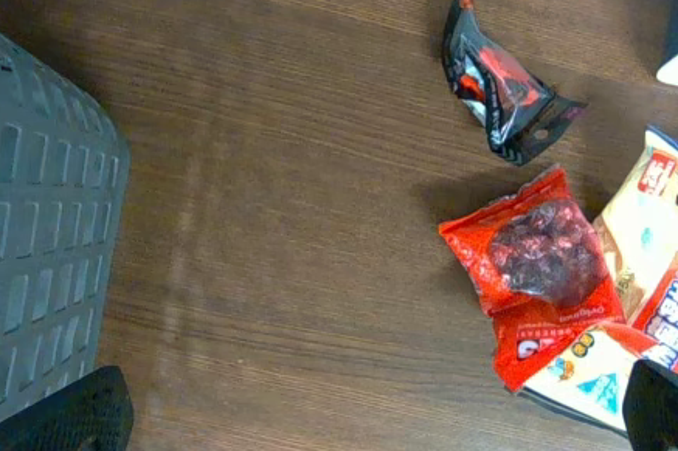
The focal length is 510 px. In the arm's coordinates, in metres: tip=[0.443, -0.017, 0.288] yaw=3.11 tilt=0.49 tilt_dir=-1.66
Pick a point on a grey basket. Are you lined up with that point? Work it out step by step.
Grey basket: at (5, 149)
Spot straight below the gripper: (366, 268)
Offset right in the image ~ -0.160 m
Offset up in the image ~ 0.063 m
Image right, in the arm's axes = (cos(yaw), sin(yaw)) = (cos(3.11), sin(3.11)) = (-1.000, 0.032)
Image up, in the arm's axes = (-sin(yaw), cos(yaw)) = (-0.032, -1.000)
Move = offset right * image right + offset up * image up = -0.160 * (-1.000, 0.032) + 0.063 * (-0.032, -1.000) = (0.158, -0.068) m
Goal = tip + move = (0.443, -0.017) + (0.158, -0.068) = (0.601, -0.085) m
Distance to move = sqrt(0.158**2 + (-0.068)**2) = 0.172 m
Lined up (within 0.02 m)? 0.172 >= 0.02, so no
